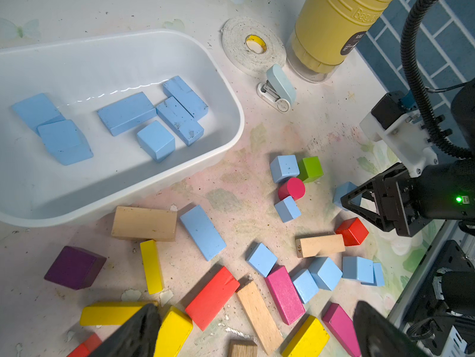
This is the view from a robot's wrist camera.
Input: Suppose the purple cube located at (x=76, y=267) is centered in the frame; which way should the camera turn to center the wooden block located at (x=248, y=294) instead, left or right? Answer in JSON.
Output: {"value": "right"}
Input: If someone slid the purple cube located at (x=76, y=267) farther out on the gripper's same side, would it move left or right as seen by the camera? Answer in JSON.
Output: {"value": "left"}
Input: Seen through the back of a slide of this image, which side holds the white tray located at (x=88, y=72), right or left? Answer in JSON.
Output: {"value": "right"}
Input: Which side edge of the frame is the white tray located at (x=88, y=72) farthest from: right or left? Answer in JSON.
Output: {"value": "right"}
